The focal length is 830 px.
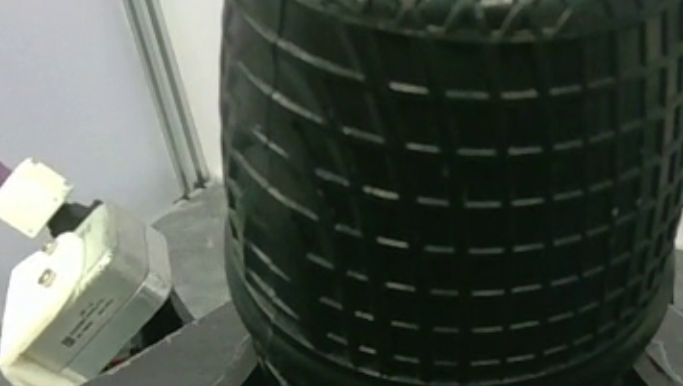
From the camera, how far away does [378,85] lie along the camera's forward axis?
0.06 metres

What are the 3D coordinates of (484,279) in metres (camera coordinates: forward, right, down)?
(0.067, 0.012, 0.007)

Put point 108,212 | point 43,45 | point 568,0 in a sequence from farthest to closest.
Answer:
1. point 43,45
2. point 108,212
3. point 568,0

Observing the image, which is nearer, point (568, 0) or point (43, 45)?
point (568, 0)

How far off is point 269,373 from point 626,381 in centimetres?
3.6

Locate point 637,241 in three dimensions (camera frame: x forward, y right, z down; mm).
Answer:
(70, 26, 4)

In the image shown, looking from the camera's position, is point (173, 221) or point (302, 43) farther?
point (173, 221)

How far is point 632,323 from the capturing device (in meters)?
0.07

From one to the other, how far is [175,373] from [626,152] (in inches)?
1.85

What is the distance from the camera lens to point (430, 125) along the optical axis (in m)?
0.06

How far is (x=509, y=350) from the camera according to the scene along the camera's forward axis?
0.233 ft

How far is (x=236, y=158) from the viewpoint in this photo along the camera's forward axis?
76 millimetres

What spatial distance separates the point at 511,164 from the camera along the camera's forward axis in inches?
2.44

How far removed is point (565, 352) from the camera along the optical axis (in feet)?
0.24

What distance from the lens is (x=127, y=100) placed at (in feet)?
3.41

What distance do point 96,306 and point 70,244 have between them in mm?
22

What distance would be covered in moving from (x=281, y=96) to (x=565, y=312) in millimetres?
30

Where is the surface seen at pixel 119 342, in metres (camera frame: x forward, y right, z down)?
(0.270, -0.067, 0.046)

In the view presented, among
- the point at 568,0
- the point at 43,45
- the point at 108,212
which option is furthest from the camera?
the point at 43,45

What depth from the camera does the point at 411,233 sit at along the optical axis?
0.07 meters

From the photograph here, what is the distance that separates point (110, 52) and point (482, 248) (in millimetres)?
1000

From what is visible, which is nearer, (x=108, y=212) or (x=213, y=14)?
(x=108, y=212)

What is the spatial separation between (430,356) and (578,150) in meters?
0.02
